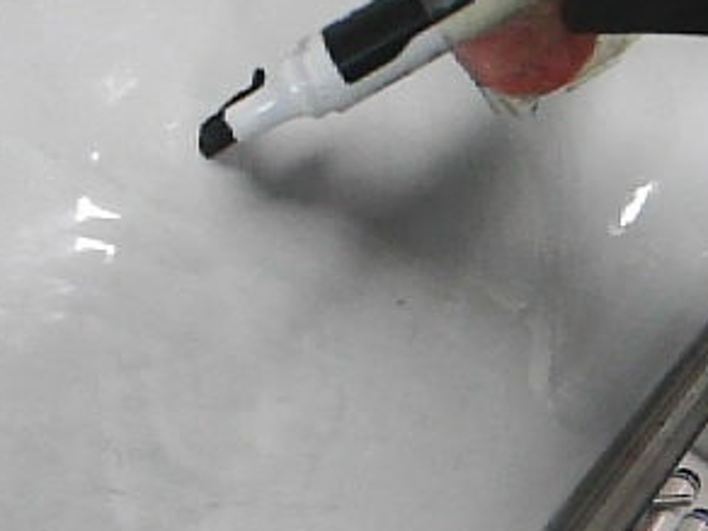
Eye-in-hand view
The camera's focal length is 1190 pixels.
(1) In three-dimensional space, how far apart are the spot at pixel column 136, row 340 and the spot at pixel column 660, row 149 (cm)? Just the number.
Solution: 20.5
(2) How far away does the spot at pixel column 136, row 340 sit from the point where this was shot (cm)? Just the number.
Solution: 21.7
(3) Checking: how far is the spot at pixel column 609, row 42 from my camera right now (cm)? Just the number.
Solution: 23.2
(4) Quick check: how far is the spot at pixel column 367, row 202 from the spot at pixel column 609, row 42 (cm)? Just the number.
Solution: 6.5
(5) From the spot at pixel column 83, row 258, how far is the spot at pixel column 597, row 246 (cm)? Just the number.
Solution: 16.4
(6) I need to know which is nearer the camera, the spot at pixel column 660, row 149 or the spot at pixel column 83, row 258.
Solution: spot at pixel column 83, row 258
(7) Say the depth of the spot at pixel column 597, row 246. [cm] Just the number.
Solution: 33.1
